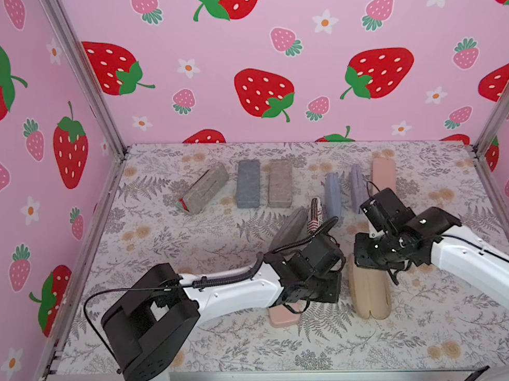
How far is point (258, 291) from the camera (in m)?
0.570
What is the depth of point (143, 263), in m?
0.978
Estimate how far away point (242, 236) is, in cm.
103.1
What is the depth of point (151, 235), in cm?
103.0
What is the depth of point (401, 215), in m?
0.654
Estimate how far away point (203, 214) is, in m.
1.072
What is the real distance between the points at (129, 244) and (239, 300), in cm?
57.8
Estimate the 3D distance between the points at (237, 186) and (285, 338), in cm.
44.3
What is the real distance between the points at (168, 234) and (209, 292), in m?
0.569
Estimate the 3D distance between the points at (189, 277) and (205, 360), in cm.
41.6
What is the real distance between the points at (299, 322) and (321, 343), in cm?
6.7
